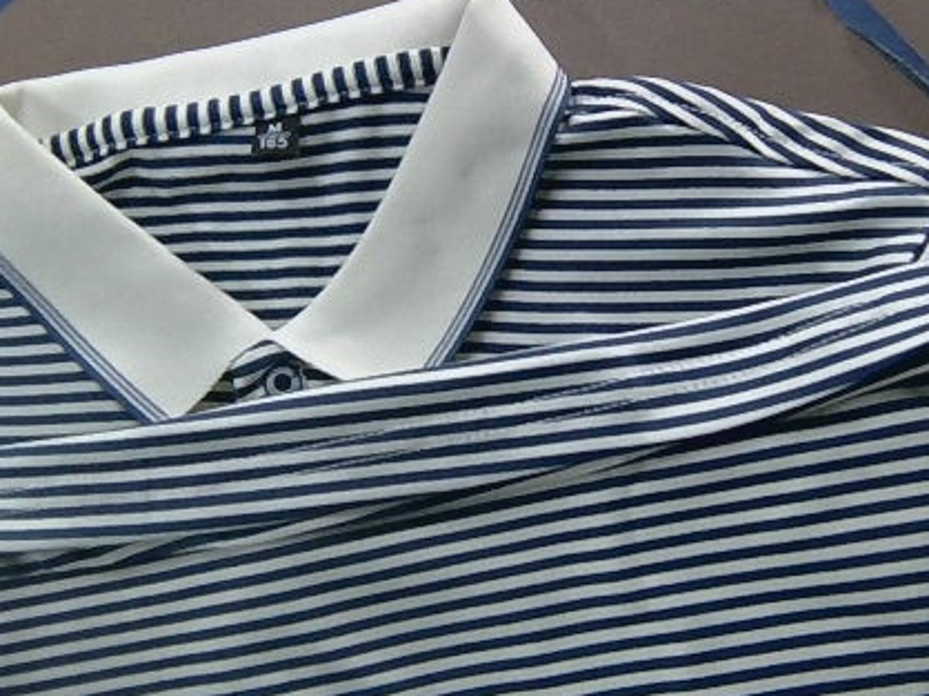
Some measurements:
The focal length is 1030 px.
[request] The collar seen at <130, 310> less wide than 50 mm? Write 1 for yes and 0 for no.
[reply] 0
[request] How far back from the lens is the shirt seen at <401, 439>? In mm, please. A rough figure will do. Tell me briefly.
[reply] Estimated at 289 mm.
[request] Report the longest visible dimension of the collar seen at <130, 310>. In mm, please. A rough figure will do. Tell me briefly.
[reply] I'd guess 170 mm.
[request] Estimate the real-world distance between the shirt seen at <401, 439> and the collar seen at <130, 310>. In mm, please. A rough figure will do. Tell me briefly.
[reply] About 94 mm.
